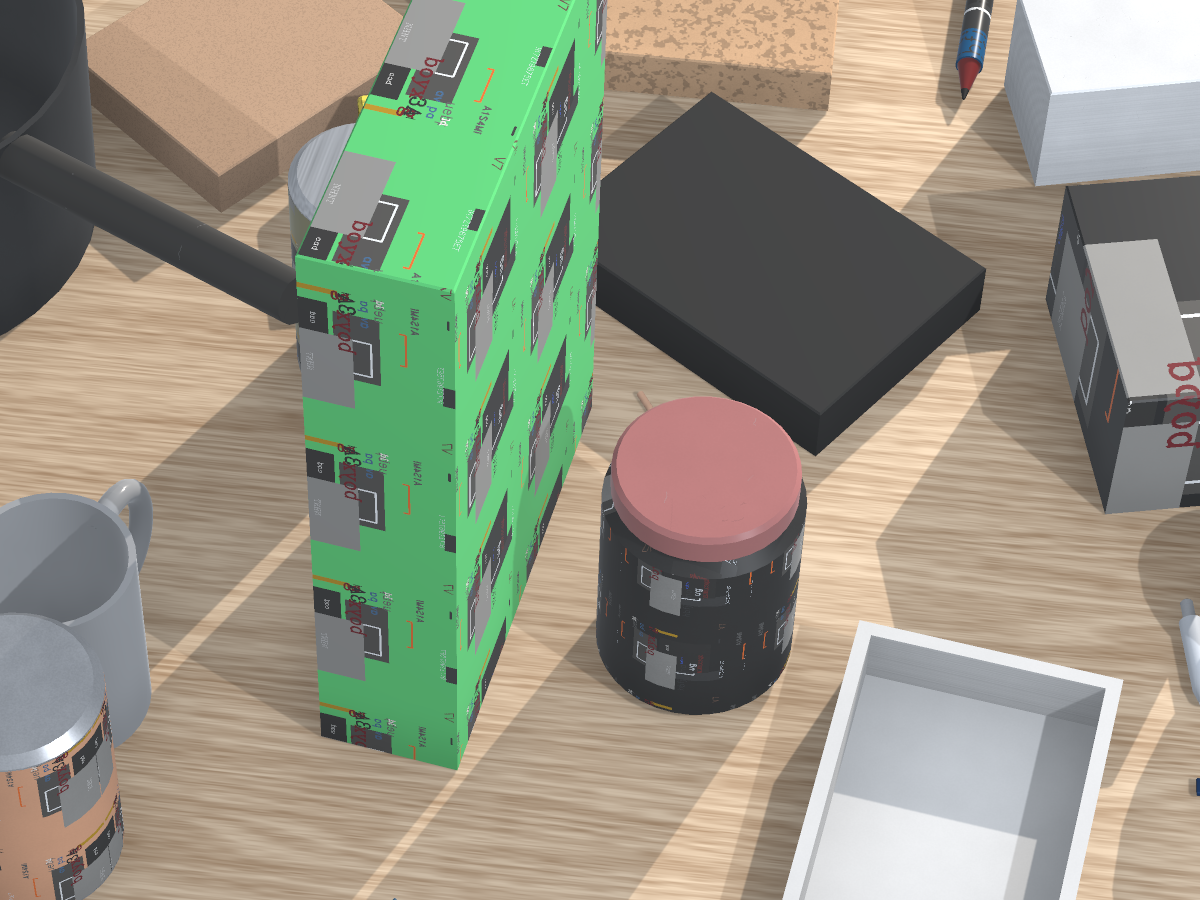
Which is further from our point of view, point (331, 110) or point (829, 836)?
point (331, 110)

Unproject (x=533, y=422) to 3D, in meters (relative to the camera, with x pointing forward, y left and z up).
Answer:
(1.526, 0.027, 0.011)

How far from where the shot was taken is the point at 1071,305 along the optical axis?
65.43 inches

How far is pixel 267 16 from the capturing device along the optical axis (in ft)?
5.84

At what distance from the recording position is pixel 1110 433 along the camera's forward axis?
63.41 inches

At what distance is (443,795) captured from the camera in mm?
1532

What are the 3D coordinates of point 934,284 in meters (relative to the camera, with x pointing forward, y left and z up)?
(1.677, -0.150, 0.074)

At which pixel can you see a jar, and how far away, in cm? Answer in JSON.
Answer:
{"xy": [700, 555], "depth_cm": 147.5}

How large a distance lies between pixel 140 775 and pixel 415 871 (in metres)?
0.12

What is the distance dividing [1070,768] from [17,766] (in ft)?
1.43

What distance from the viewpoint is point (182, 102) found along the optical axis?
1741mm

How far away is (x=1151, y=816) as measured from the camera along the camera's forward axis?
1535mm

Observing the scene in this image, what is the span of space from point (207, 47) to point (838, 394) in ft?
1.17

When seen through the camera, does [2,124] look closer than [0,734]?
No

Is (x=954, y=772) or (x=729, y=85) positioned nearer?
(x=954, y=772)

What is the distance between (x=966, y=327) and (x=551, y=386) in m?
0.24

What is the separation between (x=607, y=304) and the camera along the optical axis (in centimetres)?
169.4

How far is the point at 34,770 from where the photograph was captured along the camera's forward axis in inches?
55.56
